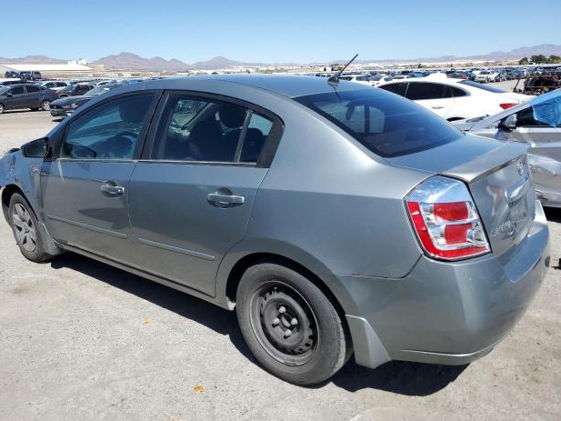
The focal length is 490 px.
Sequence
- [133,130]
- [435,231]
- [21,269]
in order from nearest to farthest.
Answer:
[435,231] < [133,130] < [21,269]

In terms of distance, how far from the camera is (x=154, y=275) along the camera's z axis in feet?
11.7

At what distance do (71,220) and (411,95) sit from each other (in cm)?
942

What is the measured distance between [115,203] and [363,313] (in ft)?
6.60

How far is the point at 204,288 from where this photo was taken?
3.23 m

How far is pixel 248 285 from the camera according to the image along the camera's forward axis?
2914mm

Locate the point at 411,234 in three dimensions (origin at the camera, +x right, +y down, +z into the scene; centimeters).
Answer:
(60, 11, 226)

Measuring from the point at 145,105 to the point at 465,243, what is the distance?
94.4 inches

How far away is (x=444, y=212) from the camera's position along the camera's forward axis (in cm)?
227

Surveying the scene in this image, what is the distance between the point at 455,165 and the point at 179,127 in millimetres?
1814

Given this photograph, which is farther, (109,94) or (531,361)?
(109,94)

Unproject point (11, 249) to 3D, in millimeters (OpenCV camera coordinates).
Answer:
(-2947, 428, 5395)

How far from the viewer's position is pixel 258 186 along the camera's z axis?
108 inches

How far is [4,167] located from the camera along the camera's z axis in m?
4.92

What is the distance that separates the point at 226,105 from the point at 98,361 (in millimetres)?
1846

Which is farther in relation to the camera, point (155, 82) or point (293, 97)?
point (155, 82)

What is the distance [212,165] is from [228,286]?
77cm

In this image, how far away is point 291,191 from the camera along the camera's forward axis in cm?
261

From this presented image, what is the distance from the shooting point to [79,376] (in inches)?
119

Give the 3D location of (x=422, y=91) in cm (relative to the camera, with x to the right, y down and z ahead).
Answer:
(326, -274, 1137)

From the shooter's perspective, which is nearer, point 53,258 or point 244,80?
point 244,80

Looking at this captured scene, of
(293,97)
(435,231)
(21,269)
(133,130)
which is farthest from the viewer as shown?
(21,269)

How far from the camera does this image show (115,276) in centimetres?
457
